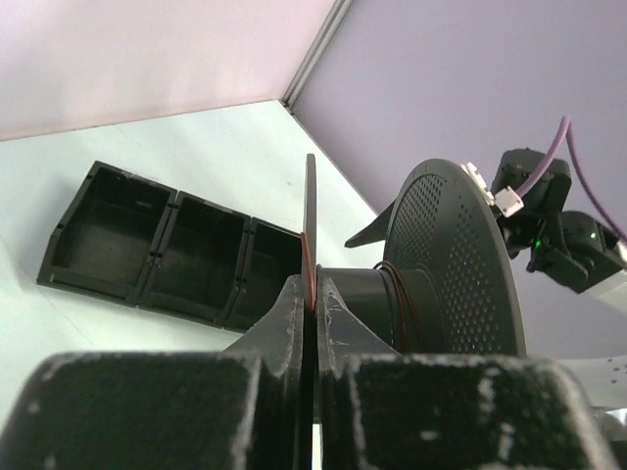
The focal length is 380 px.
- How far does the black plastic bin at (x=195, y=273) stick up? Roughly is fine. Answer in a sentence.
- Its top is 0.08 m up.
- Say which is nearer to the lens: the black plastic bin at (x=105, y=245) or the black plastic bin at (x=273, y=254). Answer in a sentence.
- The nearer one is the black plastic bin at (x=105, y=245).
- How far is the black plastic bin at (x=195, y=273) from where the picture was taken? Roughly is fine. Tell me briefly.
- Close to 0.61 m.
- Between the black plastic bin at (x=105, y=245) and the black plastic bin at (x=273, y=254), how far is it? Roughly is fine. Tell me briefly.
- approx 0.27 m
